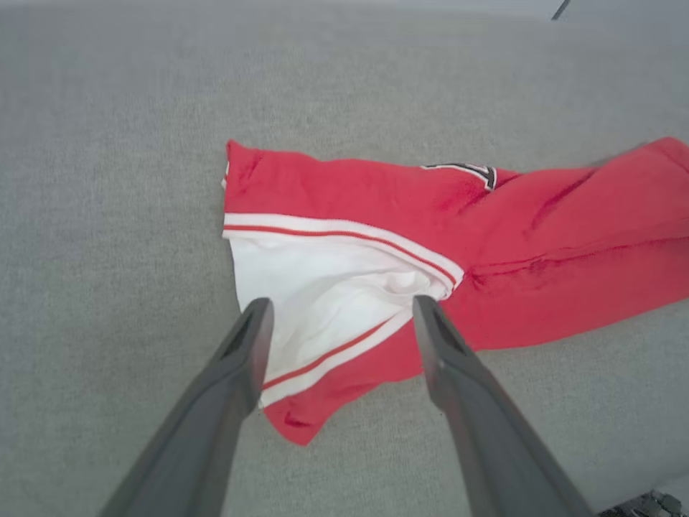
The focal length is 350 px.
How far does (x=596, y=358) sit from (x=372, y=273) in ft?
0.665

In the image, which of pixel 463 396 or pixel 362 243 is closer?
pixel 463 396

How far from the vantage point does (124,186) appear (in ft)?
0.831

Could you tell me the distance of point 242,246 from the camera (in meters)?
0.244

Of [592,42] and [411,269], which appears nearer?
[411,269]

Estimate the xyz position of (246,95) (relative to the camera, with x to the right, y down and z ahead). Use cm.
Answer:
(-8.3, -13.9, 29.4)

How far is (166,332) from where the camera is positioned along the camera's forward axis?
0.228 meters

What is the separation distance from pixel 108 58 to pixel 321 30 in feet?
0.631

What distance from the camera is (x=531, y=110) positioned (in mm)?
340

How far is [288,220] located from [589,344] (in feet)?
0.853

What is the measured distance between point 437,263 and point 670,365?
24.4 cm

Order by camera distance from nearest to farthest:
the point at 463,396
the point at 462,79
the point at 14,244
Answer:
the point at 463,396 < the point at 14,244 < the point at 462,79

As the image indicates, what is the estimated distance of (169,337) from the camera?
0.745ft

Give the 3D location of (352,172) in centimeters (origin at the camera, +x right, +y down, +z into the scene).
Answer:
(0.6, -6.6, 26.8)

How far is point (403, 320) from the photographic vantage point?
23.2cm

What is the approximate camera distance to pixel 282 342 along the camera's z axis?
22.3cm

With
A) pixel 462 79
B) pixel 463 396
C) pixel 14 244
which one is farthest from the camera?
pixel 462 79

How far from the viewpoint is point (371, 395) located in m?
0.240

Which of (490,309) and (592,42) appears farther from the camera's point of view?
(592,42)

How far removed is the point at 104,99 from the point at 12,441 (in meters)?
0.249

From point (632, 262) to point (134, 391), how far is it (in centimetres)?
39.9

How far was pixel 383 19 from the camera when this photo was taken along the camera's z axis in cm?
36.0

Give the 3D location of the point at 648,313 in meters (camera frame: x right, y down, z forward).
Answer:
(0.269, 0.049, 0.299)
